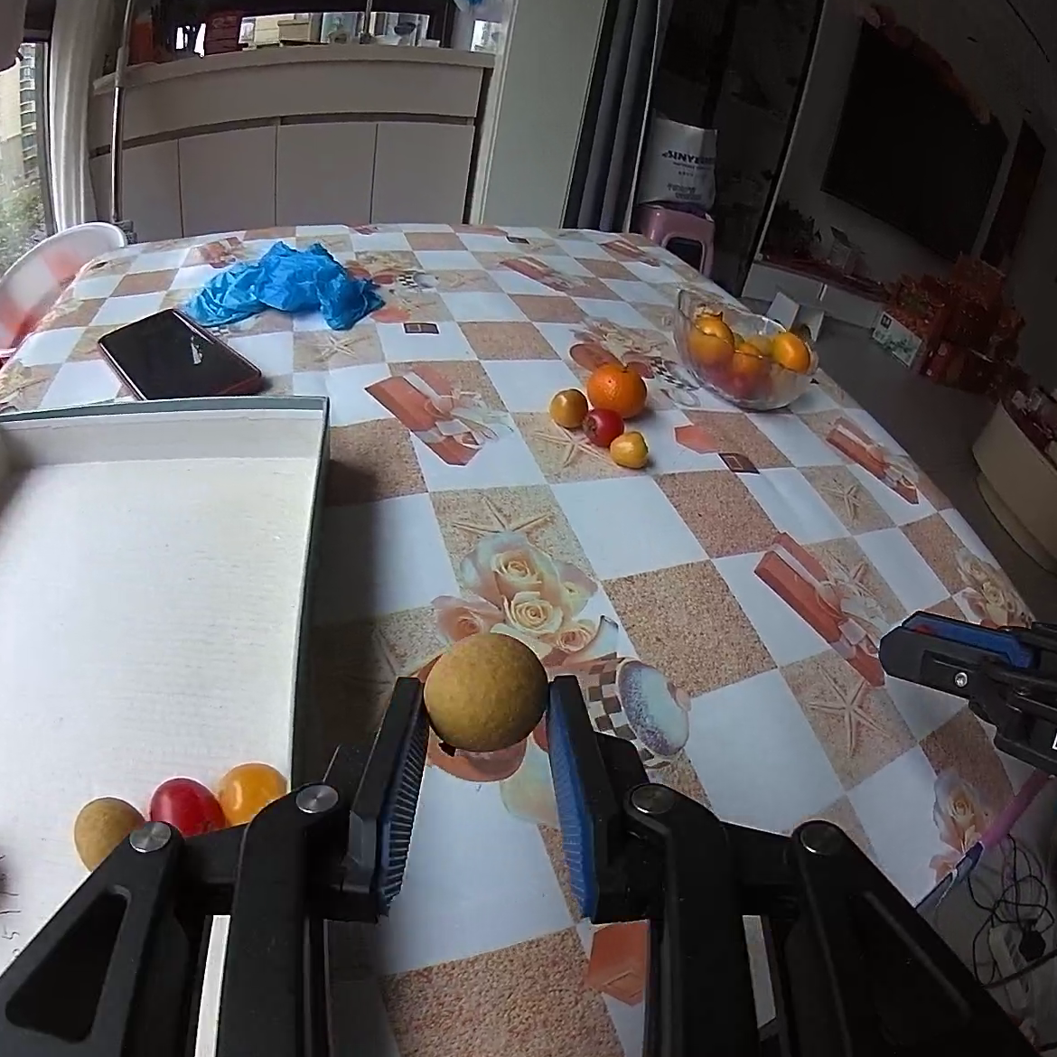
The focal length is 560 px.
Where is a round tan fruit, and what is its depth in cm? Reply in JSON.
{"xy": [484, 692], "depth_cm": 10.7}
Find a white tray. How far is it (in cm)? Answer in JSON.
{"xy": [88, 619], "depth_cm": 18.6}
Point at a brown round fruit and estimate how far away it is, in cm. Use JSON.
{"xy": [103, 823], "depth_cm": 11.6}
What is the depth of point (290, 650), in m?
0.197
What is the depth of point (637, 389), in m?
0.329
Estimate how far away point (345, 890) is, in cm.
6.6
